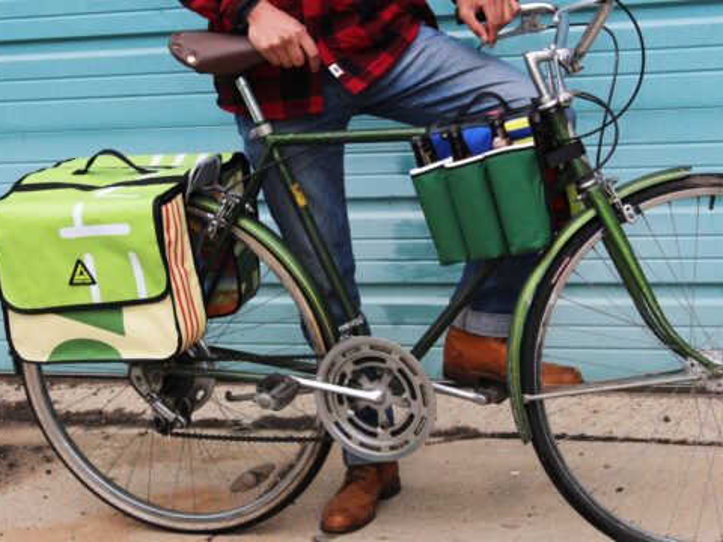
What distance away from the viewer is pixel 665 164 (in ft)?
14.1

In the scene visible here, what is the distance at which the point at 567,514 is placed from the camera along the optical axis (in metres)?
3.71

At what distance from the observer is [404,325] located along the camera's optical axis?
4.69 meters

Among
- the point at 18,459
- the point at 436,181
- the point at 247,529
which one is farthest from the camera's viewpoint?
the point at 18,459

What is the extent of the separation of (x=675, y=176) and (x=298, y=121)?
103 cm

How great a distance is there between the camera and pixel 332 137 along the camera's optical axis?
11.0 feet

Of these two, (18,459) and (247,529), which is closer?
(247,529)

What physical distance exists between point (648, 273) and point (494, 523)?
115 cm

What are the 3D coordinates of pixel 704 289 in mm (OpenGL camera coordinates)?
(1161, -64, -4386)

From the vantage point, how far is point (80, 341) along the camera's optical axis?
11.4 feet

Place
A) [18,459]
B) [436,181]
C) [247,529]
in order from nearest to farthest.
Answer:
[436,181]
[247,529]
[18,459]

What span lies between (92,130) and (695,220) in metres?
2.19

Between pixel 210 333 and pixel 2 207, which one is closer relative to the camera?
pixel 2 207

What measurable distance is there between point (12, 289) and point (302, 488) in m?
0.96

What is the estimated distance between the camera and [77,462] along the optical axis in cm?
385

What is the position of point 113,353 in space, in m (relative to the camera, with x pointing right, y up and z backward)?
(-0.66, -0.22, -3.47)

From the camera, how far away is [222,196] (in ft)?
11.6

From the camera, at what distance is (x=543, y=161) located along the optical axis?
3189 mm

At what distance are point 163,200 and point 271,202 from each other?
42 centimetres

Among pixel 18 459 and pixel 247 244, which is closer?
pixel 247 244

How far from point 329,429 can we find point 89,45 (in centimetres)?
196

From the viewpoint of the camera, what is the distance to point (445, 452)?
13.9 ft

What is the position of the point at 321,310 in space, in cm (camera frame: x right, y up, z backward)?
(-11, -11, -349)
